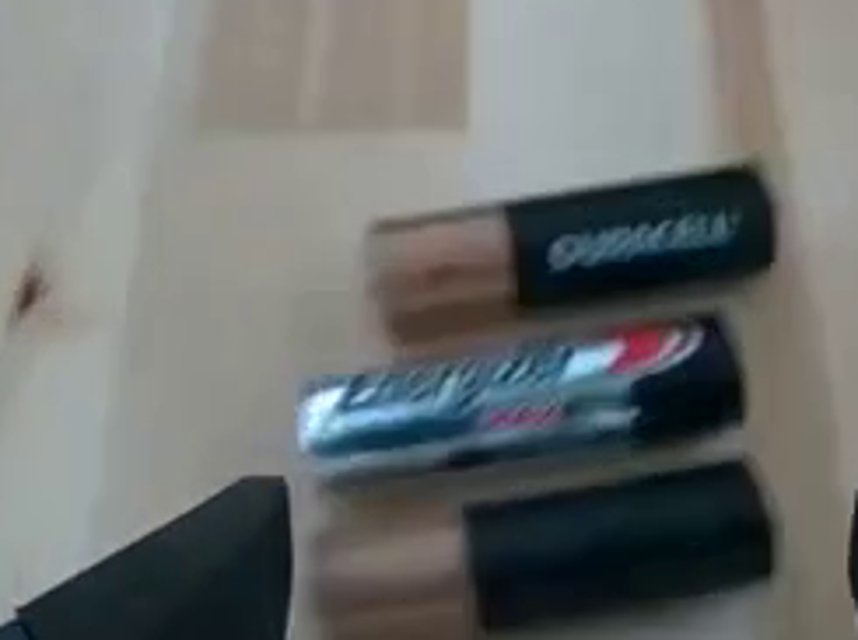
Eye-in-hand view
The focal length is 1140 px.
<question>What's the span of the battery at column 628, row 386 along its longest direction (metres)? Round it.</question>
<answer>0.05 metres</answer>
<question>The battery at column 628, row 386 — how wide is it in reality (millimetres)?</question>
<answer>12 millimetres</answer>
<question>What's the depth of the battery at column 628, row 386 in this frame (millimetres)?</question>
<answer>127 millimetres</answer>
